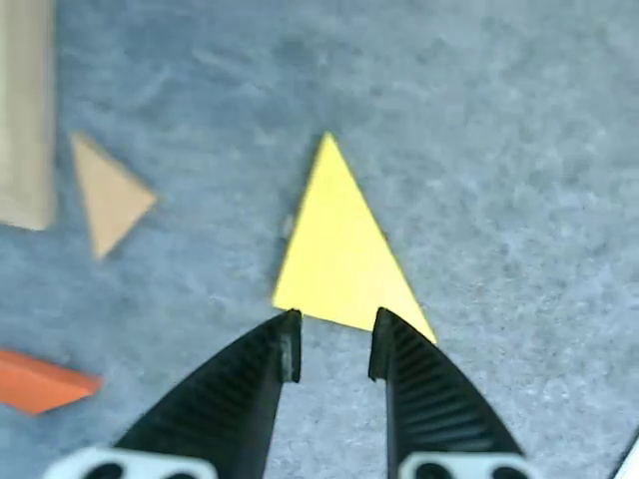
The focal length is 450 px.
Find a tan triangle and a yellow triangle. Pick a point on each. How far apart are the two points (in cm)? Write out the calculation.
Tan triangle: pixel (105, 195), depth ≈ 16.1 cm
Yellow triangle: pixel (339, 249), depth ≈ 16.7 cm
Difference in the image plane ≈ 8.6 cm
Depth difference = 16.7 − 16.1 = 0.6 cm
Total distance = √(difference in the image plane² + depth difference²) = √(8.6² + 0.6²) = 8.6 cm
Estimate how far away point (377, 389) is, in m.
0.202
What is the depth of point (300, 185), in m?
0.166
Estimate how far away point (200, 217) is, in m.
0.173
